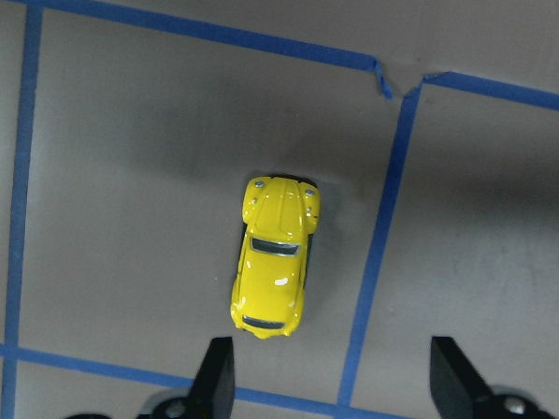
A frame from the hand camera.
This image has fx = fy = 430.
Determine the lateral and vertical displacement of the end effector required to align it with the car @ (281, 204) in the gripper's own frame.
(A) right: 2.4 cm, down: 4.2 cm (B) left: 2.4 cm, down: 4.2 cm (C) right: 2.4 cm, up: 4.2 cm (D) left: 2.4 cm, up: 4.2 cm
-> D
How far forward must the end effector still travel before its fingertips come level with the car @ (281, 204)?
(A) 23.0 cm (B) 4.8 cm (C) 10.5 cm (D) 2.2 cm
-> C
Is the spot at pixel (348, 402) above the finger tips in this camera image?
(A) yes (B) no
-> B
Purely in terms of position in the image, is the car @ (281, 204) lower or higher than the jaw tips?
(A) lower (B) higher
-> B
